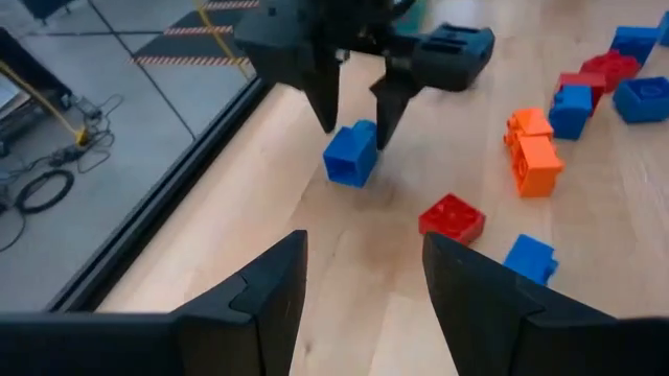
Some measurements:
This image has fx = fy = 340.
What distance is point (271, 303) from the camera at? 63 mm
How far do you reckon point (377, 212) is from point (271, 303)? 207 mm
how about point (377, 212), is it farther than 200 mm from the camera yes
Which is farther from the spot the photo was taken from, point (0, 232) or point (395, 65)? point (0, 232)
